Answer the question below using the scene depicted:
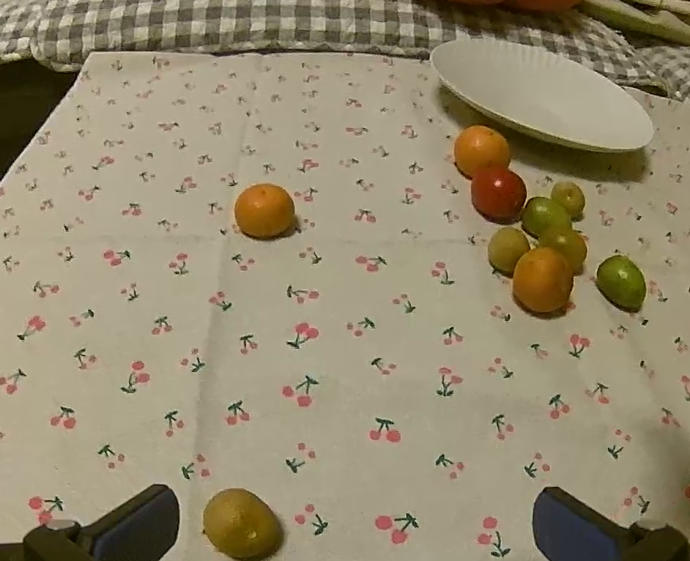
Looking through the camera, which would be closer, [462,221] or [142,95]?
[462,221]

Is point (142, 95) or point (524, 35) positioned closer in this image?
point (142, 95)

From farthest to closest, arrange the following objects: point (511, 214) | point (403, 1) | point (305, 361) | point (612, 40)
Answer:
point (612, 40) > point (403, 1) > point (511, 214) > point (305, 361)

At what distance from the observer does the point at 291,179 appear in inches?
14.97

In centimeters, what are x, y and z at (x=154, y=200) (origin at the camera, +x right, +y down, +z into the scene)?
(-12.8, -5.7, 35.3)

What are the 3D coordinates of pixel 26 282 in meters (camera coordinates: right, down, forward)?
(-0.194, -0.005, 0.294)

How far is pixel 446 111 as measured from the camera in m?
0.473

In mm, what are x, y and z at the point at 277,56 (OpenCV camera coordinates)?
(-70, -235, 534)

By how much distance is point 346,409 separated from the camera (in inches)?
9.81

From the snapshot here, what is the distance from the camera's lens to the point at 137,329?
274 millimetres

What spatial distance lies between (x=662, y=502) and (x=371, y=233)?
0.230 metres

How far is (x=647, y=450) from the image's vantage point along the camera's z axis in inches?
9.37

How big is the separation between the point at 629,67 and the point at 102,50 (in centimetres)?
60.5

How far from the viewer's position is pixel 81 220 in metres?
0.335

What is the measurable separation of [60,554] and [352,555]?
148 mm

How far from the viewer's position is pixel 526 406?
0.254 metres

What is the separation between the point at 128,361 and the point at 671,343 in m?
0.315

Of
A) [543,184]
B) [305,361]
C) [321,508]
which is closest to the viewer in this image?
[321,508]

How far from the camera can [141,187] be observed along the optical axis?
36.2 centimetres

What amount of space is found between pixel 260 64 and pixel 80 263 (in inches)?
12.07

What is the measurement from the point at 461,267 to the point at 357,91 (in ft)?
0.782

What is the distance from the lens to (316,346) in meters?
0.275

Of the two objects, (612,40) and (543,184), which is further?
(612,40)
